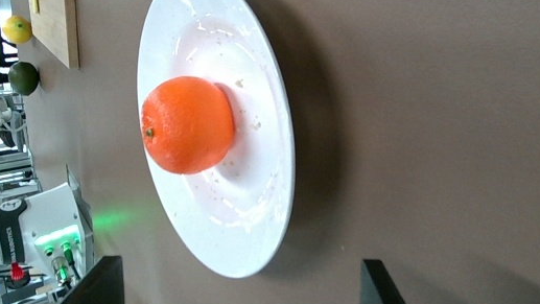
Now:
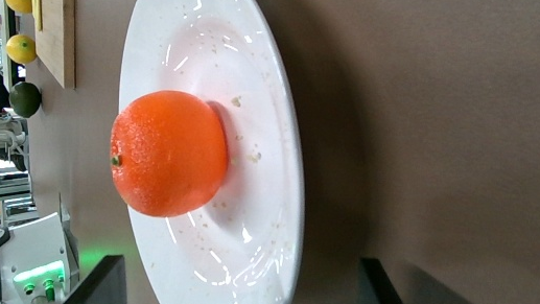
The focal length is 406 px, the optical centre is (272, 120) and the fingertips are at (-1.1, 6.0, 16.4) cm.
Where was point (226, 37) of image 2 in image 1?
[229, 33]
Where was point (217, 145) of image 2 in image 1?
[226, 117]
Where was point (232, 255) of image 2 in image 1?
[240, 201]
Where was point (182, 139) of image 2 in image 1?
[200, 114]
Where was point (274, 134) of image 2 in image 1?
[270, 108]
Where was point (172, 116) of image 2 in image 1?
[192, 97]
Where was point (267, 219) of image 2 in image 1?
[267, 172]
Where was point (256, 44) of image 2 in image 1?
[255, 43]
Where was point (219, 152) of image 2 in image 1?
[228, 122]
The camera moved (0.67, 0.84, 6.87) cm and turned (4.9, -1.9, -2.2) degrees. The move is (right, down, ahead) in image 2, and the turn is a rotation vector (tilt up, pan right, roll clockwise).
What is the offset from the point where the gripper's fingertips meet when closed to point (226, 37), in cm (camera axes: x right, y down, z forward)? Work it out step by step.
Same point in image 1: (229, 33)
Lens distortion: small
With the camera's turn undone = (229, 33) rotated by (-4.9, 1.9, 2.2) degrees = (246, 68)
Disparity in y = 68 - 37 = 31 px
Pixels from centre = 68 - 120 = -52 px
Depth = (focal length * move down - pixels from centre * move ahead) / disparity = (406 * 0.84 - (-52) * 6.87) / 31 = (341.04 - (-357.24)) / 31 = 698.28 / 31 = 22.5 cm
Right of the camera = (x - centre x) * depth / focal length = (226 - 272) * 22.5 / 406 = -2.5 cm
Down from the camera = (y - centre y) * depth / focal length = (37 - 120) * 22.5 / 406 = -4.6 cm
Offset = (right, down, depth) - fingertips = (-2.5, -4.6, 22.5) - (-1.1, 6.0, 16.4) = (-1.4, -10.6, 6.1) cm
Between the fingers? no
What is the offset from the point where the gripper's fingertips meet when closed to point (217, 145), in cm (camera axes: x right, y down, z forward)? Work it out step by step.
Same point in image 1: (226, 117)
Lens distortion: small
With the camera's turn undone = (226, 117) rotated by (-4.9, 1.9, 2.2) degrees = (239, 150)
Disparity in x = 239 - 217 = 22 px
Pixels from centre = 239 - 272 = -33 px
Depth = (focal length * move right - pixels from centre * move ahead) / disparity = (406 * 0.67 - (-33) * 6.87) / 22 = (272.02 - (-226.71)) / 22 = 498.73 / 22 = 22.7 cm
Right of the camera = (x - centre x) * depth / focal length = (217 - 272) * 22.7 / 406 = -3.1 cm
Down from the camera = (y - centre y) * depth / focal length = (145 - 120) * 22.7 / 406 = 1.4 cm
Offset = (right, down, depth) - fingertips = (-3.1, 1.4, 22.7) - (-1.1, 6.0, 16.4) = (-2.0, -4.6, 6.3) cm
Between the fingers? no
